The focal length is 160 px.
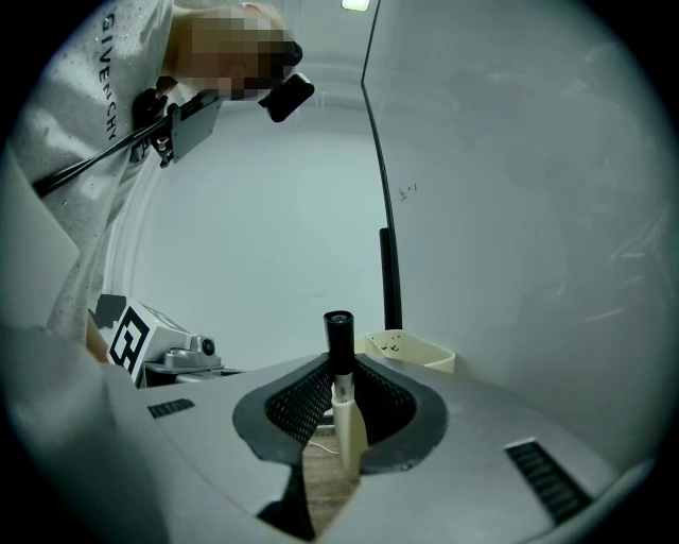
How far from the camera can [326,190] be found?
135.2 centimetres

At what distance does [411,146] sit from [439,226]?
131 mm

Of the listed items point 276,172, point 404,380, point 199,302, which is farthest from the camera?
point 276,172

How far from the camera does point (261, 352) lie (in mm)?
1104

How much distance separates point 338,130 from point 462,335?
7.123ft

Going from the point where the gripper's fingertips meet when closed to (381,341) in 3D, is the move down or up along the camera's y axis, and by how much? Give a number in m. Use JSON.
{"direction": "down", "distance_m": 0.050}

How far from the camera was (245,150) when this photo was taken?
4.340ft

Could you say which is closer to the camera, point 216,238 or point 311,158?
point 216,238

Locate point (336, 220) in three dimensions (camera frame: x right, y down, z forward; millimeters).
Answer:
(-25, -430, 1322)

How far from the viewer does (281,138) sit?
4.562ft

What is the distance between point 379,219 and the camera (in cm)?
136.6

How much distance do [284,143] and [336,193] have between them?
0.852 metres

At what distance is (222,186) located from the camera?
1.242 m

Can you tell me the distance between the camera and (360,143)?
1487 millimetres

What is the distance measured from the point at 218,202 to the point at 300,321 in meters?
1.325

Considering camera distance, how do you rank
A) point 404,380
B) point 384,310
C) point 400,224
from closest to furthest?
point 404,380, point 400,224, point 384,310

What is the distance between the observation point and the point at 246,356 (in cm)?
108.3

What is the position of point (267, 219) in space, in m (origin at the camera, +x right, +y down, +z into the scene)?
(-0.607, -0.437, 1.253)

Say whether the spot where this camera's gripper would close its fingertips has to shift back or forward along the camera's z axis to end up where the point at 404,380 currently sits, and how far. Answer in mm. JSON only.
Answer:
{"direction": "back", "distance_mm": 42}

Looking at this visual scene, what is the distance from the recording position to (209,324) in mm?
1073

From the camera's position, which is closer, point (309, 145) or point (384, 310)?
point (384, 310)

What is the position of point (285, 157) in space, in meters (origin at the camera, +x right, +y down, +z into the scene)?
(-0.537, -1.130, 1.360)

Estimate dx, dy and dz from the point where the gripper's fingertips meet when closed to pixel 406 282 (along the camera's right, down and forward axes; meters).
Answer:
(0.101, -0.038, 0.109)

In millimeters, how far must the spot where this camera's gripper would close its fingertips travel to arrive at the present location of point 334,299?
1136

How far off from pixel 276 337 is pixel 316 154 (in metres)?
1.727

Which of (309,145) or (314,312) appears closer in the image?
(314,312)

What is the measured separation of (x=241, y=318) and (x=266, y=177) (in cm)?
126.2
